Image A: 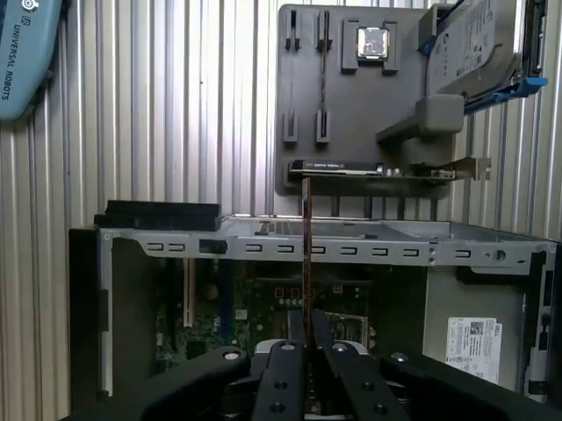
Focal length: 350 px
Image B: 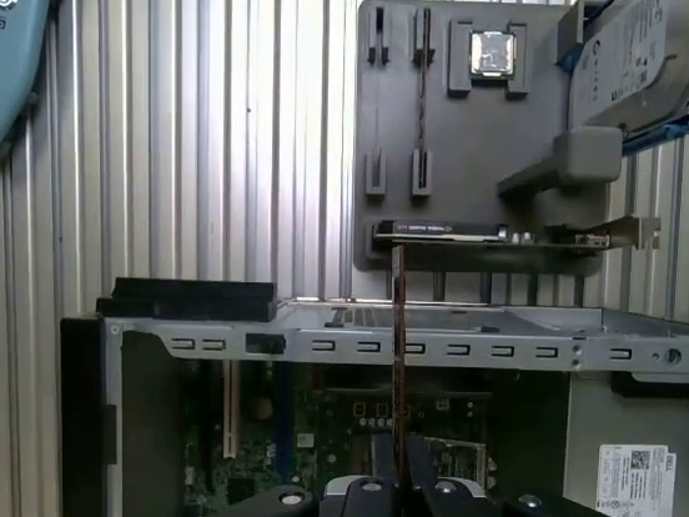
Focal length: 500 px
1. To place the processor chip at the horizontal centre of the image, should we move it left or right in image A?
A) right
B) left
B)
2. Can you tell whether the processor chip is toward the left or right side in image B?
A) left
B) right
B)
